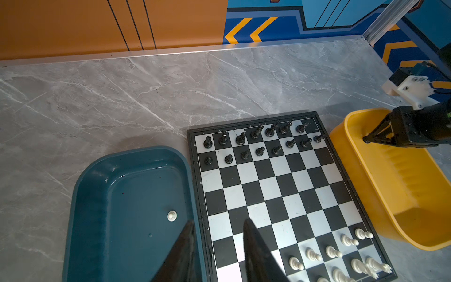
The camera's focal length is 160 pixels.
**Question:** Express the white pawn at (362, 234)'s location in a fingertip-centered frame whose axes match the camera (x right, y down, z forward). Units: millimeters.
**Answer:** (253, 108, 185)

